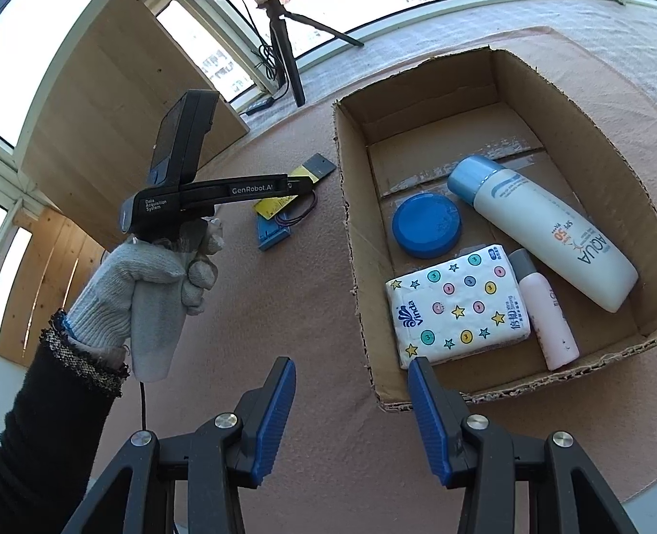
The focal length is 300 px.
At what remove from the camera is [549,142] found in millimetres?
171

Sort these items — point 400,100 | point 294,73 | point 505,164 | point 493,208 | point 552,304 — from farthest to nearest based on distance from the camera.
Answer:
point 294,73
point 400,100
point 505,164
point 493,208
point 552,304

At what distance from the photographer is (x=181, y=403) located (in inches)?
10.93

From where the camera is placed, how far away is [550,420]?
0.12m

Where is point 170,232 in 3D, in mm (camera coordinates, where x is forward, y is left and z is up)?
(205, 121, 28)

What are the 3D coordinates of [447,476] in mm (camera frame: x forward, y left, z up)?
(57, -29, -53)

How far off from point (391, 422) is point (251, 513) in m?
0.15

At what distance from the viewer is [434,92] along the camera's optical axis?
0.23 metres

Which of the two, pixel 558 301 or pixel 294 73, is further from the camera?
pixel 294 73

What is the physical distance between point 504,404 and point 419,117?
9.93 inches

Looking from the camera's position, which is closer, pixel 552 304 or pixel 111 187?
pixel 552 304

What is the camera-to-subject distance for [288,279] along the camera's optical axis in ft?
0.87

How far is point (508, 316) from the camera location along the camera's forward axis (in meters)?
0.13

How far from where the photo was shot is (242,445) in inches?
2.74

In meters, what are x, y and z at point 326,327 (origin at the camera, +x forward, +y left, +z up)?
(0.224, 0.002, -0.046)

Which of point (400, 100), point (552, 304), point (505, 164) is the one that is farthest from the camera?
point (400, 100)

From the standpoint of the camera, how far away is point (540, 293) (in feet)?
0.43

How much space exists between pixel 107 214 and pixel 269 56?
51.2 cm

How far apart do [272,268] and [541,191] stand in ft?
0.77

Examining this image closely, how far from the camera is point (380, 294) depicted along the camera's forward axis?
169mm

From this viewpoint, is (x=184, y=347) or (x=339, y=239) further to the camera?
(x=184, y=347)

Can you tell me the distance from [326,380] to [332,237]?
12.1 centimetres

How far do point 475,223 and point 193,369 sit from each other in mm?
303
